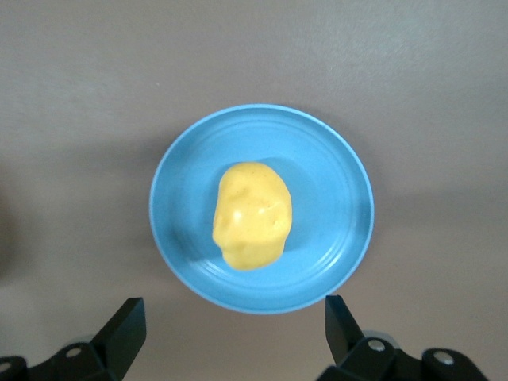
> What left/right and up/down correction puts the potato dead ahead of the jaws? Answer in a sentence.
In the plane normal to the approach direction, the tool must move to align with the potato by 9 millimetres right and 33 millimetres up.
> What is the remaining forward travel for the fingers to reach the potato? Answer in a sentence.
Depth-wise, along the approach, the potato lies in front of the fingers by 79 millimetres.
